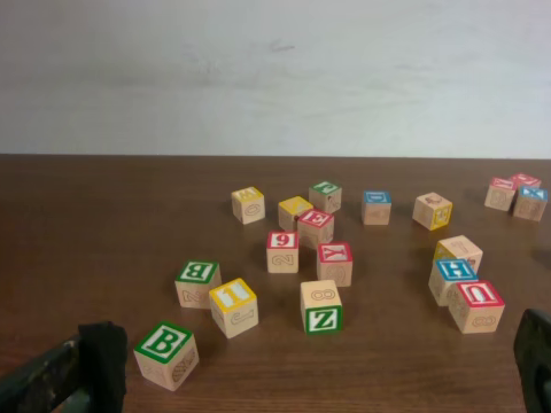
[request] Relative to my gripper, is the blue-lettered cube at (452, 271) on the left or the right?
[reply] Right
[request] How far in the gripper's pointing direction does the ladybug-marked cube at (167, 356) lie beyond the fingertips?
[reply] 11.0cm
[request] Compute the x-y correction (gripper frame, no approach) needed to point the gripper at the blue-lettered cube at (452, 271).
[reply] Right 12.8cm, then down 12.4cm
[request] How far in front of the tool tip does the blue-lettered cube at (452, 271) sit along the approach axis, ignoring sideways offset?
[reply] 20.1cm
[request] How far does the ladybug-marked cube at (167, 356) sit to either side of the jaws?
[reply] Left 9.6cm
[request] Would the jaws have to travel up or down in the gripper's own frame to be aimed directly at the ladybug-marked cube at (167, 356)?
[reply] Down
